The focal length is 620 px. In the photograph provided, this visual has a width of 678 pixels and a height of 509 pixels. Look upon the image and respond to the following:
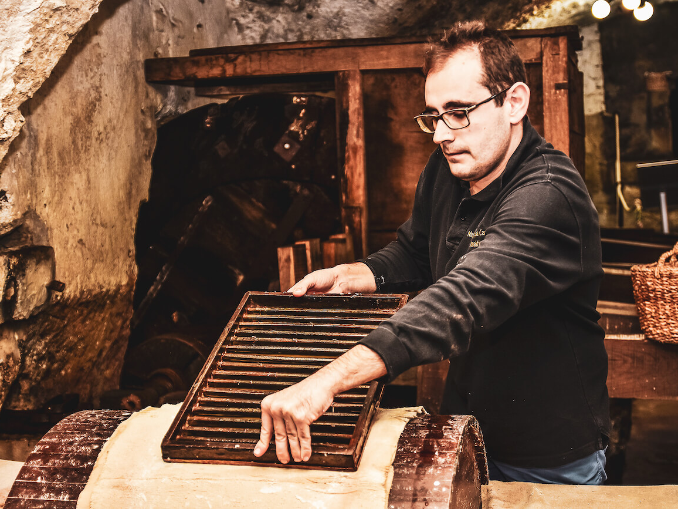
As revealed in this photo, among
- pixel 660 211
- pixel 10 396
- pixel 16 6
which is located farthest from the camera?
pixel 660 211

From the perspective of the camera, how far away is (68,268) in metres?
3.33

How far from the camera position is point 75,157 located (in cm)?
335

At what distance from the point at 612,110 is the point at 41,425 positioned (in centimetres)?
1037

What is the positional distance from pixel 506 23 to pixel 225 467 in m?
5.82

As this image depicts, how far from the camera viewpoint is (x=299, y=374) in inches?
63.1

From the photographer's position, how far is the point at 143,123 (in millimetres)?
4133

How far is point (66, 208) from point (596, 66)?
9728 mm

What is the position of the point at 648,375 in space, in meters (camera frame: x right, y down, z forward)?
(1.67, 0.65, 3.41)

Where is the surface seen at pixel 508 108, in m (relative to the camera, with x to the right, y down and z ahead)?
(0.49, -0.42, 1.83)

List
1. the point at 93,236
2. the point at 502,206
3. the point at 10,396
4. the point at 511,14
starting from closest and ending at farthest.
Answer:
1. the point at 502,206
2. the point at 10,396
3. the point at 93,236
4. the point at 511,14

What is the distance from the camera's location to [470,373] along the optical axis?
1.89 m

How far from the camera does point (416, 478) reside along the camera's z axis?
4.31 feet

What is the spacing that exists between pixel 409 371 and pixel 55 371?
2.07 metres

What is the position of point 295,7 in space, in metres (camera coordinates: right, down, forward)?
(-0.34, -1.93, 4.88)

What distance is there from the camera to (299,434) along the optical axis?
130cm

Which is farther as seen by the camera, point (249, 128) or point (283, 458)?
point (249, 128)

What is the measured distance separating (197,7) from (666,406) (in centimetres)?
525

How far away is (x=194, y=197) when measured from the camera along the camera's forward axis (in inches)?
183

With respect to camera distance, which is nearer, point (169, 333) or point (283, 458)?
point (283, 458)

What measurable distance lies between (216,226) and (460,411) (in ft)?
9.94

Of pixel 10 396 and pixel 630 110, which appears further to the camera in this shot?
pixel 630 110

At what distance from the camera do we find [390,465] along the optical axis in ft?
4.40
